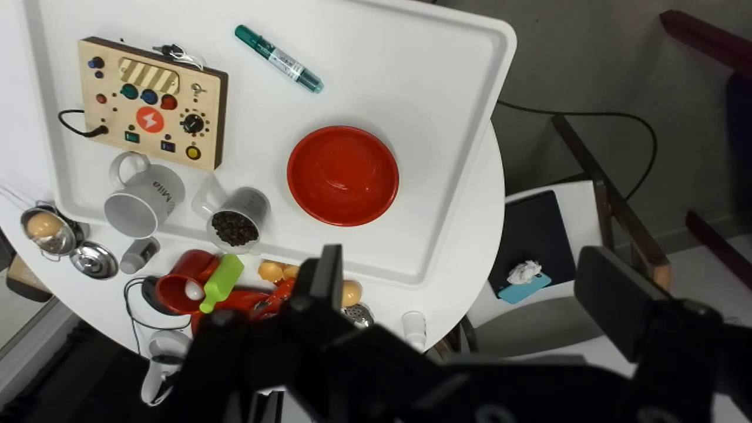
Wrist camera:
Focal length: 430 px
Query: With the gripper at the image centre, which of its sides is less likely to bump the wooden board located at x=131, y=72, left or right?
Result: right
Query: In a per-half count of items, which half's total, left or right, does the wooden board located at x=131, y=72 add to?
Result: left
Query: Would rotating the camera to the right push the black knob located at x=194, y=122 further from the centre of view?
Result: yes
